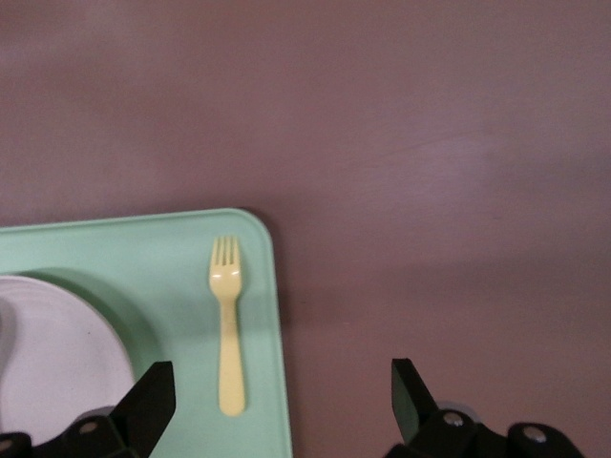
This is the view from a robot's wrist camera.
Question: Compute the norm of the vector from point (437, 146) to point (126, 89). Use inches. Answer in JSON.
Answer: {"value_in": 10.1}

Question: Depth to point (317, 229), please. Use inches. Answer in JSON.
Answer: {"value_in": 12.1}

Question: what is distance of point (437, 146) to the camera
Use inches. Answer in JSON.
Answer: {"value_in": 11.8}

